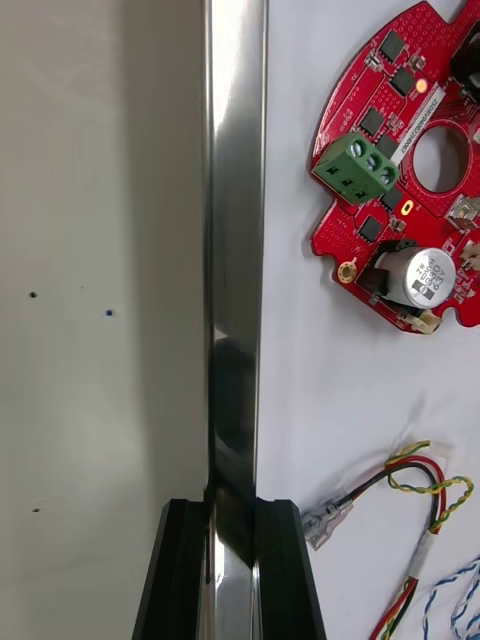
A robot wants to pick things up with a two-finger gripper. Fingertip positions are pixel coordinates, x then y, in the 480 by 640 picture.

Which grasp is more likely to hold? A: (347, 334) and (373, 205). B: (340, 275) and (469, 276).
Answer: B

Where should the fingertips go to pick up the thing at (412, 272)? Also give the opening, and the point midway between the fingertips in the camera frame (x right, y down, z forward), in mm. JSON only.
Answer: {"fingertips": [[399, 331], [423, 210]], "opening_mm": 41, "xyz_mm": [60, -15, 131]}

